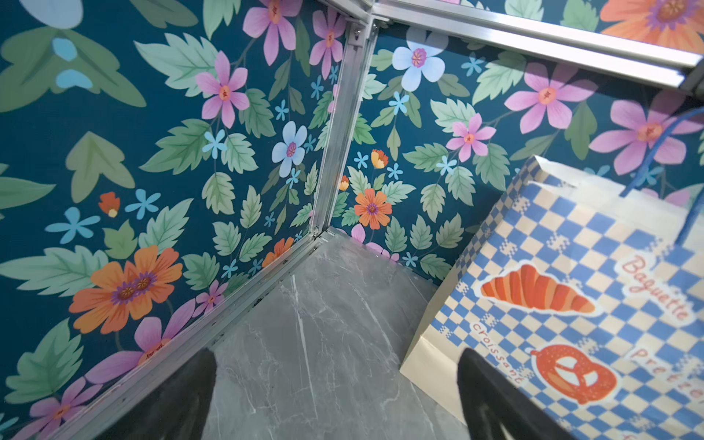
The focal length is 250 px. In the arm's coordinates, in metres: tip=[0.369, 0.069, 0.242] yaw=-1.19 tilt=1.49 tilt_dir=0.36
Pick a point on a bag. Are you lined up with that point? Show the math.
Bag: at (575, 300)
Where the gripper would land, going straight down: below the image
Error right in the image: about 0.207 m
Error up in the image: about 0.084 m
Image right, in the arm's axes = (cos(yaw), sin(yaw)) = (cos(-1.19), sin(-1.19)) = (0.372, -0.928)
Image up, in the arm's axes = (-sin(yaw), cos(yaw)) = (0.928, 0.372)
Move = error right * image right + error up * image up = 0.207 * (0.372, -0.928) + 0.084 * (0.928, 0.372) = (0.155, -0.161) m
New position = tip + move = (0.369, 0.069) + (0.155, -0.161) = (0.524, -0.092) m
Distance to move = sqrt(0.155^2 + (-0.161)^2) = 0.223 m
Lined up (within 0.02 m)? 0.223 >= 0.02, so no
